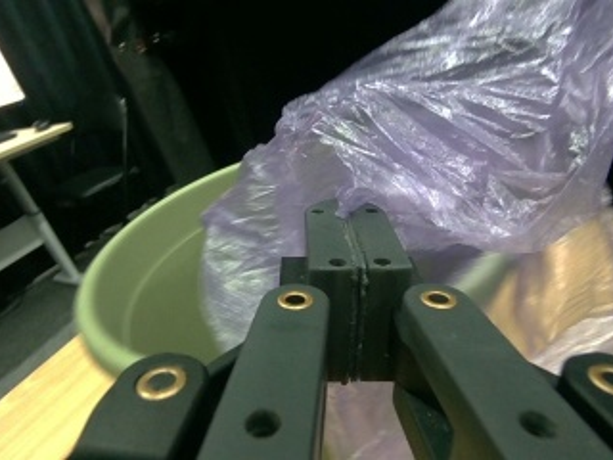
Query: How much distance separates the camera from the spot at pixel <238, 160>?
Result: 1.59 m
Query: Is the spot at pixel <154, 71> or is the spot at pixel <90, 58> the farther one from the camera?
Result: the spot at pixel <90, 58>
Query: distance camera the spot at pixel <205, 81>
Result: 1.43 m
Query: i need the depth for the spot at pixel <37, 77>
Result: 1.98 m
